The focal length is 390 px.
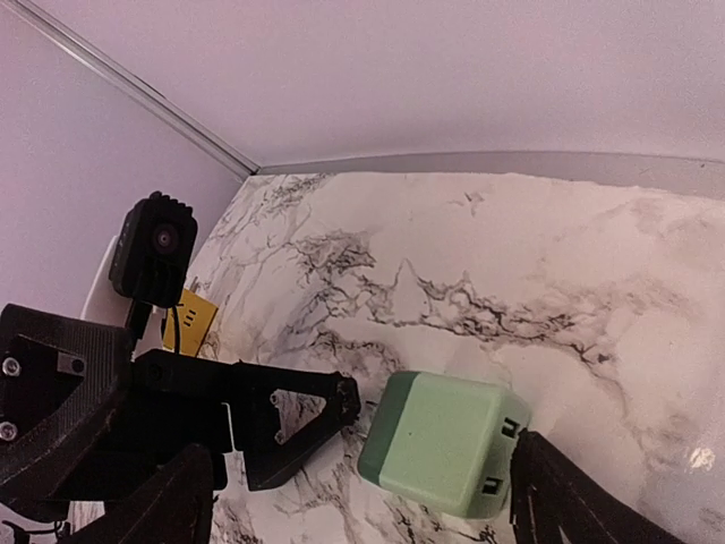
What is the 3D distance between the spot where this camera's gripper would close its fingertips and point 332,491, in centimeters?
7.7

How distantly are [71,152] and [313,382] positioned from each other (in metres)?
0.629

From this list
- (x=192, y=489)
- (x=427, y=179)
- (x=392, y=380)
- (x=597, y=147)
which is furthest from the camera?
(x=427, y=179)

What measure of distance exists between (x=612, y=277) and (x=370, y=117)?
8.39 inches

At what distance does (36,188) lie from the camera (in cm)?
49.7

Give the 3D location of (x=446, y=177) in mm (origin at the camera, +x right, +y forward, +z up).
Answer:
(53, 213, 52)

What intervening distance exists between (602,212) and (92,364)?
0.563 ft

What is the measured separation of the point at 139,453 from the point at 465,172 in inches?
8.21

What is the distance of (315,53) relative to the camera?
0.234 m

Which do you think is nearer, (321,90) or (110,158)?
(321,90)

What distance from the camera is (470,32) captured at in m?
0.147

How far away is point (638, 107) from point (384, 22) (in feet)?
0.418

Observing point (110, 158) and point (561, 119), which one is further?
point (110, 158)

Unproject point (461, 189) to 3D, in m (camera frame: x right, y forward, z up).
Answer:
(0.057, 0.198, 0.042)

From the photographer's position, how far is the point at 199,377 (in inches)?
6.83

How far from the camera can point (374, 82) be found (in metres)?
0.231

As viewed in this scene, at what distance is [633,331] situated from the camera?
0.100m

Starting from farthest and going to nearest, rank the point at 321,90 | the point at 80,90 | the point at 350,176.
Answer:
the point at 80,90 > the point at 350,176 > the point at 321,90

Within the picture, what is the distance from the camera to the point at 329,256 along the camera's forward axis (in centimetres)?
26.4

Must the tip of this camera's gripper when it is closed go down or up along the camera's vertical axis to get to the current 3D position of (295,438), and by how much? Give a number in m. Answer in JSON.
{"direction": "down", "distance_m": 0.021}

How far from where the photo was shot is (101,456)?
115 mm

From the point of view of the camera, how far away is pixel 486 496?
0.094 m

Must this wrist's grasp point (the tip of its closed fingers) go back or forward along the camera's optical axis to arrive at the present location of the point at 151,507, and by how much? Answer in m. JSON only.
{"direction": "back", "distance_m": 0.032}

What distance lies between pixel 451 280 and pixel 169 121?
60.3 cm

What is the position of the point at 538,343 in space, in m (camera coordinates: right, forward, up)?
(0.064, 0.124, -0.026)

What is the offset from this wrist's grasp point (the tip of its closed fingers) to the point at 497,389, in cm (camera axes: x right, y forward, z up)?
(4.0, 0.9, 1.8)

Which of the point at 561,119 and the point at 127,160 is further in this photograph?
the point at 127,160
